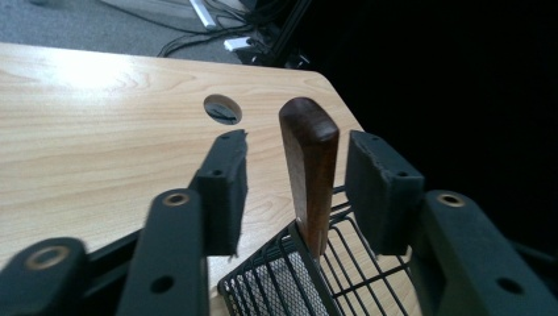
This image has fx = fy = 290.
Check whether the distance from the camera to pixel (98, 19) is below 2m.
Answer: Yep
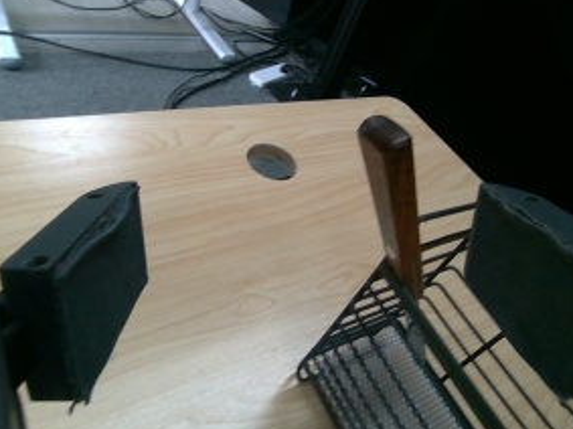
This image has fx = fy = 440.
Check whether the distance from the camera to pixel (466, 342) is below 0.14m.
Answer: Nope
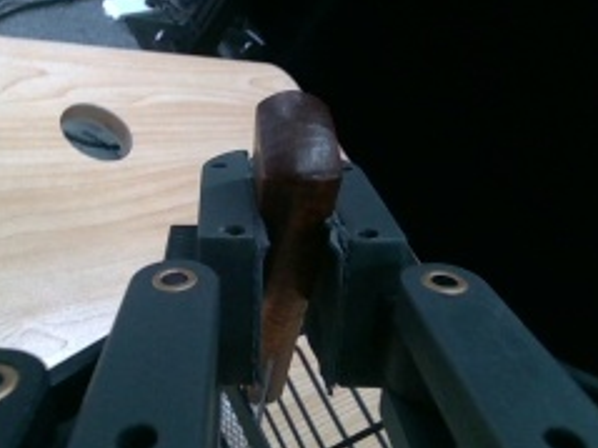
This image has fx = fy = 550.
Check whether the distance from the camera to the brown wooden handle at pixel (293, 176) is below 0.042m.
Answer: Nope
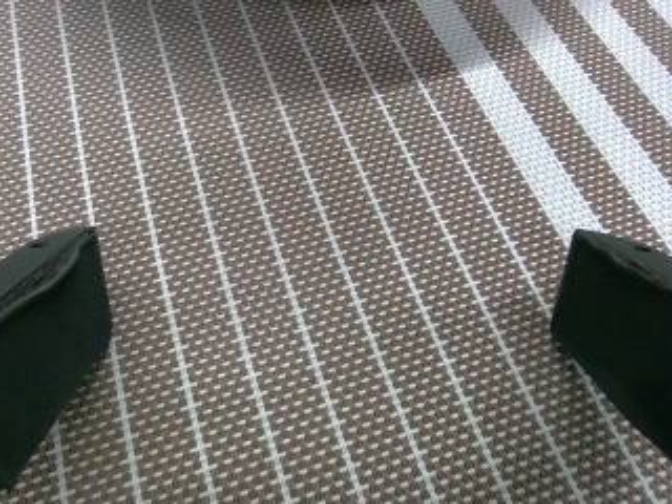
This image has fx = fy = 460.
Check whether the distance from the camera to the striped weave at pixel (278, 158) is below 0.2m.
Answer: Yep
